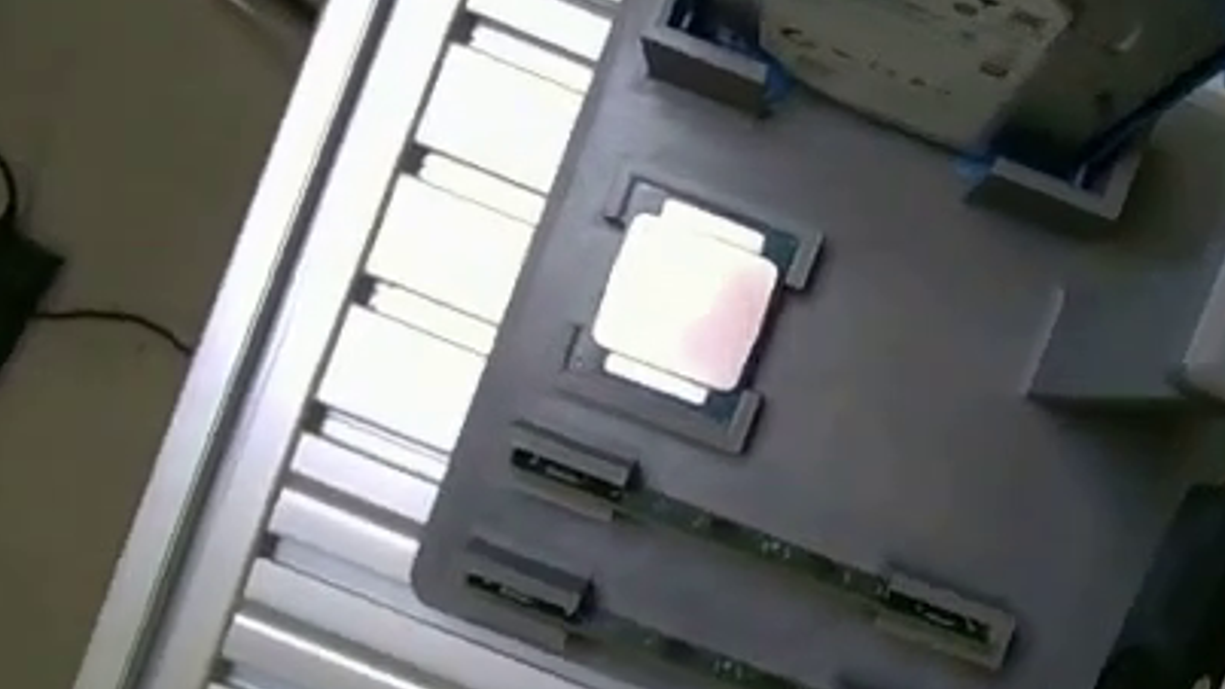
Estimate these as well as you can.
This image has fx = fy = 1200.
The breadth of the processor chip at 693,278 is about 1.7 inches.
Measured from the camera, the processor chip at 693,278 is 12.6 inches away.
